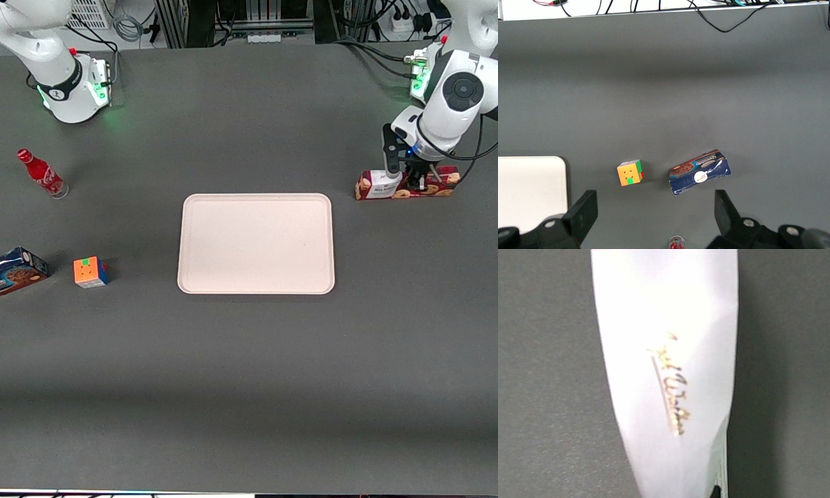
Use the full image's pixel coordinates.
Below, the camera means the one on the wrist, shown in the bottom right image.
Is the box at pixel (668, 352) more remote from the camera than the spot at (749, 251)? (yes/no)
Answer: no
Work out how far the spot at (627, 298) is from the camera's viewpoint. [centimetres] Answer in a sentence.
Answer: The camera is separated from the spot at (627, 298) by 10.5 centimetres.
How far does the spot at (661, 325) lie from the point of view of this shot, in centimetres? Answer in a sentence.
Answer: From where the picture was taken, the spot at (661, 325) is about 10.5 centimetres away.
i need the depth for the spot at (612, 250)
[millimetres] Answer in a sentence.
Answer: Along the camera's viewing axis, the spot at (612, 250) is 103 millimetres out.
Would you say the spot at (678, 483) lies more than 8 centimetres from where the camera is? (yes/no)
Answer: yes
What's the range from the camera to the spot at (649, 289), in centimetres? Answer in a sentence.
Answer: Relative to the camera, the spot at (649, 289) sits at a depth of 10.4 centimetres.
